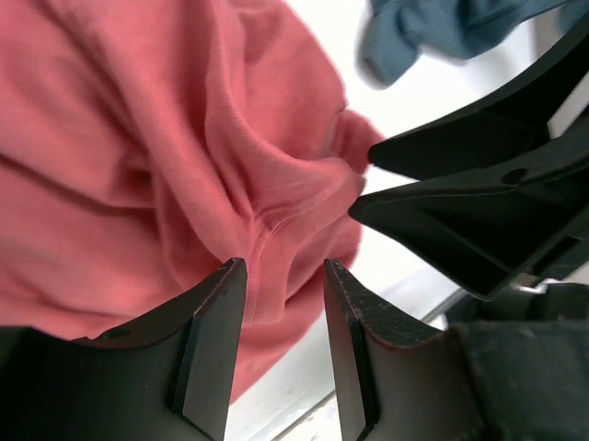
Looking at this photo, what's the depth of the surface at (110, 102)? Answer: 15.6cm
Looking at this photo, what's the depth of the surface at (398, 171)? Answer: 21.9cm
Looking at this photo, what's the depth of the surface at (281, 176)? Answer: 16.0cm
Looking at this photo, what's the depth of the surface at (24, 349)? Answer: 3.4cm
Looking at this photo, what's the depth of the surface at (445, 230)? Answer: 16.6cm
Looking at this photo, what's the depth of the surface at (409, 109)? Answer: 37.8cm
